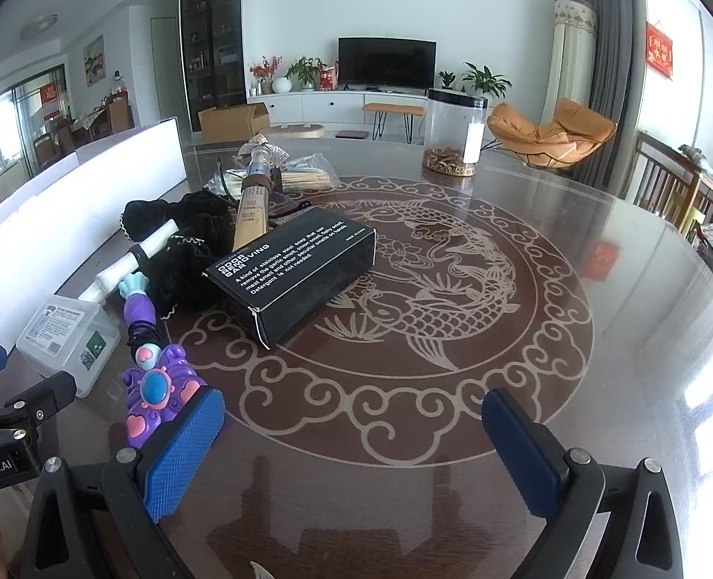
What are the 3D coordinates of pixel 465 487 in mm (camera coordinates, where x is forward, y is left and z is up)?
(113, -51, -90)

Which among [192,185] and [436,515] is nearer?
[436,515]

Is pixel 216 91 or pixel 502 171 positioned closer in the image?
pixel 502 171

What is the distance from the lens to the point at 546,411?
0.14 metres

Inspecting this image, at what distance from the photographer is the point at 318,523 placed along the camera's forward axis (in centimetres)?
10.2

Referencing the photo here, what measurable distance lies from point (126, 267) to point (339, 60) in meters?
2.92

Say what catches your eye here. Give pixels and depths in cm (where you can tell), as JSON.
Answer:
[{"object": "toy wand", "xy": [156, 386], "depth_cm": 12.5}, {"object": "black carton", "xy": [295, 269], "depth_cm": 17.3}, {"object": "clear canister", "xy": [454, 132]}, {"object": "plastic packet", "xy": [295, 174], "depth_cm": 31.3}]

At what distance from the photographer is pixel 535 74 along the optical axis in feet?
6.04

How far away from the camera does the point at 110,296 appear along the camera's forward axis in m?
0.20

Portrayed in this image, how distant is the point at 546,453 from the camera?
62 mm

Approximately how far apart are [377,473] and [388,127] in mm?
2713

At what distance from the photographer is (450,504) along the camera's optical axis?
4.21 inches

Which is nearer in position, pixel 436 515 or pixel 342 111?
pixel 436 515

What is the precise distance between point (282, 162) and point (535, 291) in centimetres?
29.4

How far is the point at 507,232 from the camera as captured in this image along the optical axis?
0.924ft

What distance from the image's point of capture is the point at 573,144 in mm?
1237

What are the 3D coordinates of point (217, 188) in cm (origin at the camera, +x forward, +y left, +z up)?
(28.5, 14.5, 10.7)

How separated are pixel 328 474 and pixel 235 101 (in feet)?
11.29
